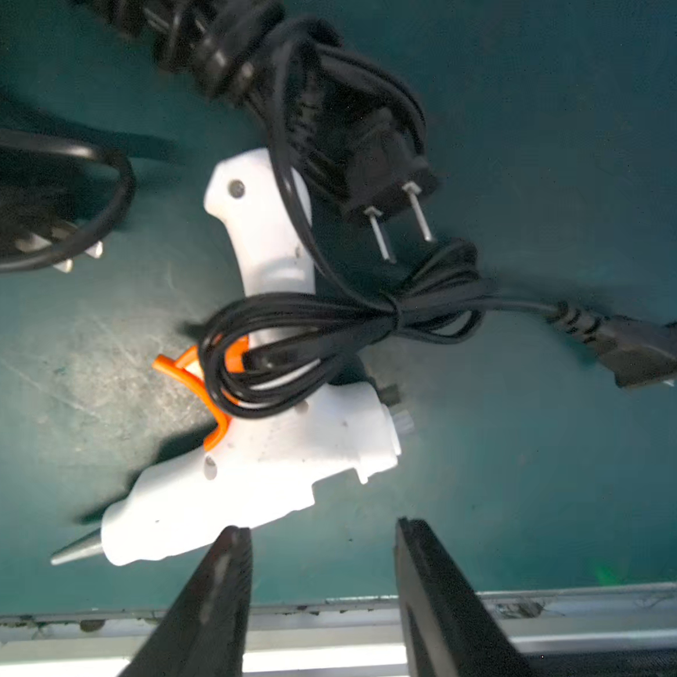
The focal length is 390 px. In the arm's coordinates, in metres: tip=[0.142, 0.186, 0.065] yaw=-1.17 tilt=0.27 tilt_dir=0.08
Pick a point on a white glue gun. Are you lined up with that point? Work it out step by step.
White glue gun: pixel (244, 480)
Spot straight below the gripper: (322, 483)
Error right in the picture ≈ -0.025 m
Error up in the picture ≈ 0.000 m
Picture right, in the arm's axes = (cos(yaw), sin(yaw)) = (cos(-1.17), sin(-1.17)) = (0.390, -0.921)
Picture up, in the arm's axes = (-sin(yaw), cos(yaw)) = (0.921, 0.390)
Move = error right · picture right + error up · picture up = -0.025 · (0.390, -0.921) + 0.000 · (0.921, 0.390) = (-0.010, 0.023) m
Goal = tip + move = (0.142, 0.186) + (-0.010, 0.023) = (0.132, 0.209) m
Length of the move = √((-0.010)² + 0.023²) = 0.025 m
Lined up (within 0.02 m)? 0.025 ≥ 0.02, so no
